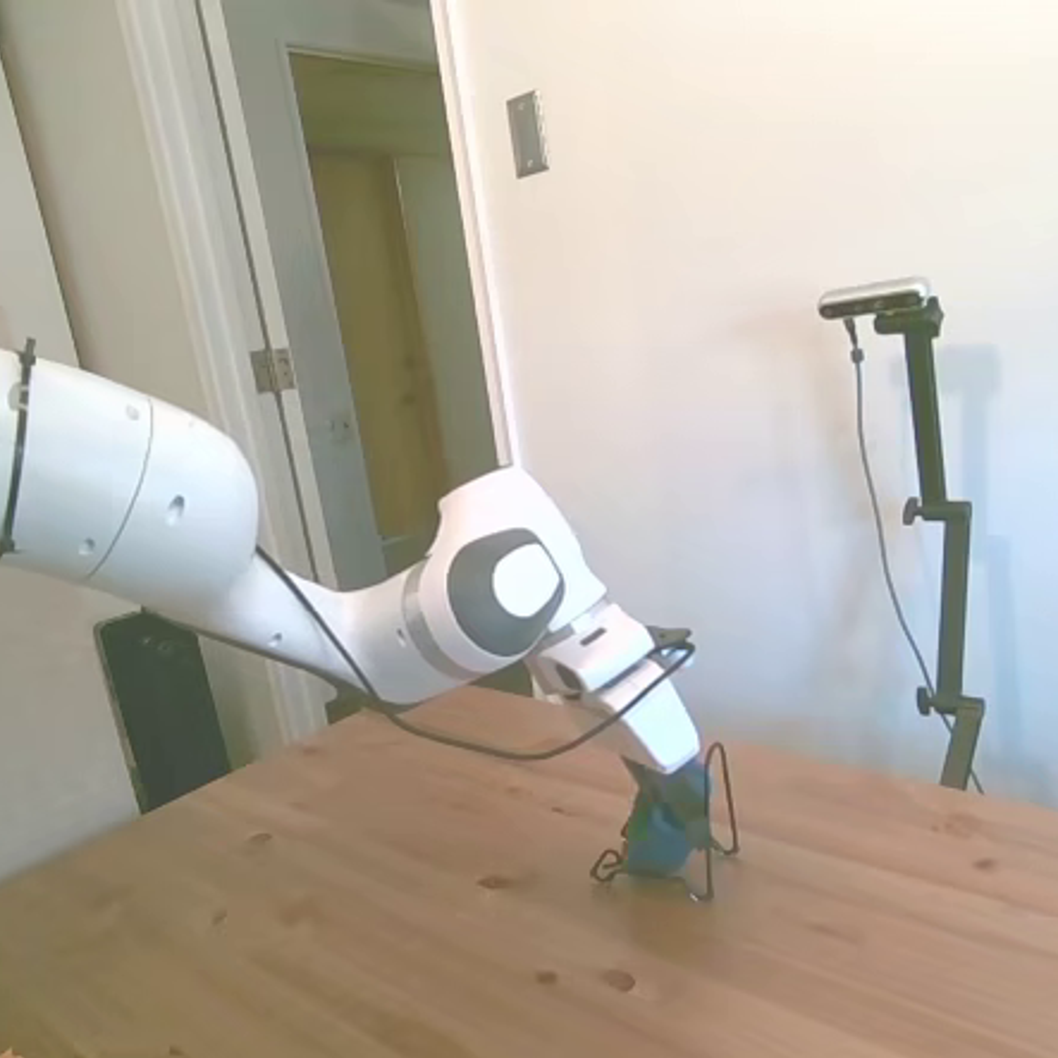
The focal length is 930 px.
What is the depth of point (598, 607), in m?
0.726
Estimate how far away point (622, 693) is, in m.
0.674
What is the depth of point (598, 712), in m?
0.761
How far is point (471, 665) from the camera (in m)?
0.649
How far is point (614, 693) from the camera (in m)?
0.675
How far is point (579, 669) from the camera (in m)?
0.679
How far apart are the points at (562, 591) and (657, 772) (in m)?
0.171
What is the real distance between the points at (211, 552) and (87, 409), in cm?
9.3
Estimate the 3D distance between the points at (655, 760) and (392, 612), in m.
0.216
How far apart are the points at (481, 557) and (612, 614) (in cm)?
13.4
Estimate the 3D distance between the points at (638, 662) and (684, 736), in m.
0.063
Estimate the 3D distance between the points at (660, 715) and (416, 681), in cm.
17.7
